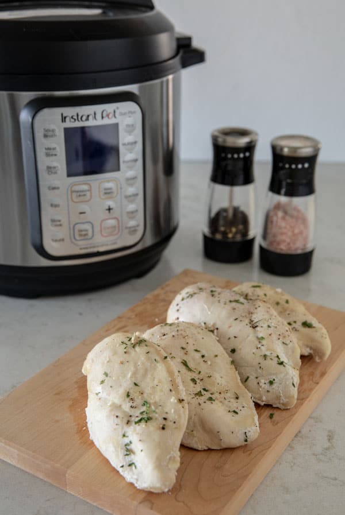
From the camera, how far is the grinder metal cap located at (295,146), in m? 1.022 meters
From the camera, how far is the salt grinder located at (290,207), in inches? 42.1 inches
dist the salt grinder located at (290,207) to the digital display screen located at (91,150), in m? 0.241 meters
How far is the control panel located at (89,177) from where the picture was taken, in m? 0.945 meters
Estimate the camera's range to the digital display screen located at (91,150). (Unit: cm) 93.5 centimeters
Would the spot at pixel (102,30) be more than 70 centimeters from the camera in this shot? Yes
